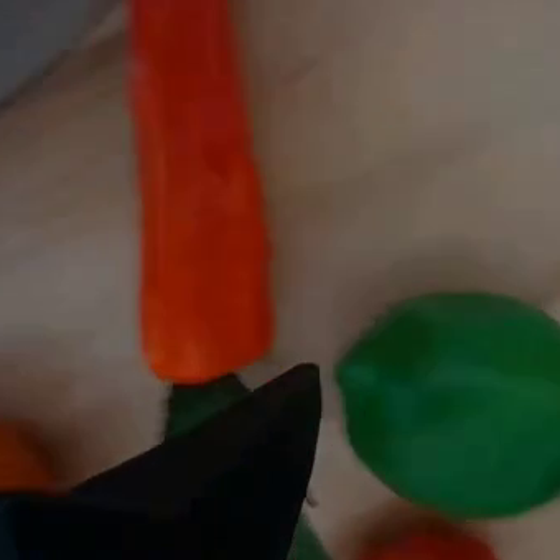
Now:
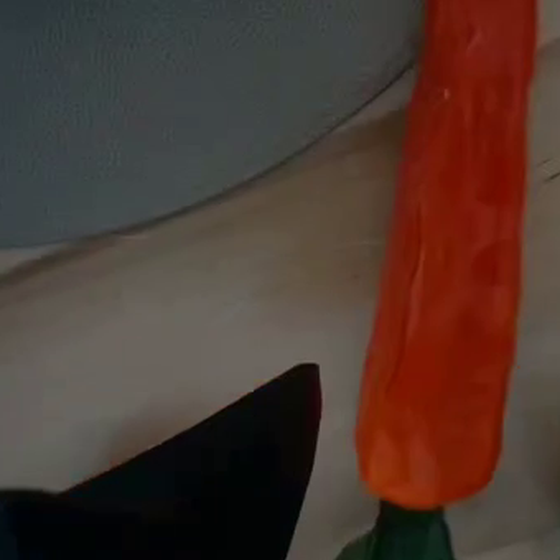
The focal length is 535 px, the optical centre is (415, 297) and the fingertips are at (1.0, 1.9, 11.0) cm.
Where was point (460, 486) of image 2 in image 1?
[240, 357]
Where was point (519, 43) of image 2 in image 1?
out of view
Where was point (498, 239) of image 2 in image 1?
[225, 142]
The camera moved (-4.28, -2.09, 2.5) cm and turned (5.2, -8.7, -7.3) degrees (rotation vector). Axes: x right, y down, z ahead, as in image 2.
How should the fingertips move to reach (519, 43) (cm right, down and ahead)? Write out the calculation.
In image 1: out of view, so can't triangulate
Estimated depth ~ 11.4 cm
Right of the camera = (x - centre x) * depth / focal length = (519 - 415) * 11.4 / 535 = 2.2 cm
Down from the camera = (y - centre y) * depth / focal length = (43 - 297) * 11.4 / 535 = -5.4 cm
Offset = (right, down, depth) - fingertips = (2.2, -5.4, 11.4) - (1.0, 1.9, 11.0) = (1.2, -7.3, 0.4) cm
Is that point where the fingertips would close? no
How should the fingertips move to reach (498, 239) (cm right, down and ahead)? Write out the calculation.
In image 1: (225, 142)
Lens distortion: small
With the camera's turn undone = (225, 142) rotated by (-5.2, 8.7, 7.3) degrees = (332, 182)
Shift in x = 332 - 498 = -166 px
Pixels from centre = 332 - 415 = -83 px
Depth = (focal length * move right - pixels from centre * move ahead) / shift = (535 * (-4.28) - (-83) * 2.5) / (-166) = (-2289.8 - (-207.5)) / (-166) = -2082.3 / (-166) = 12.5 cm
Right of the camera = (x - centre x) * depth / focal length = (498 - 415) * 12.5 / 535 = 1.9 cm
Down from the camera = (y - centre y) * depth / focal length = (239 - 297) * 12.5 / 535 = -1.4 cm
Offset = (right, down, depth) - fingertips = (1.9, -1.4, 12.5) - (1.0, 1.9, 11.0) = (0.9, -3.3, 1.5) cm
Is that point where the fingertips would close? no
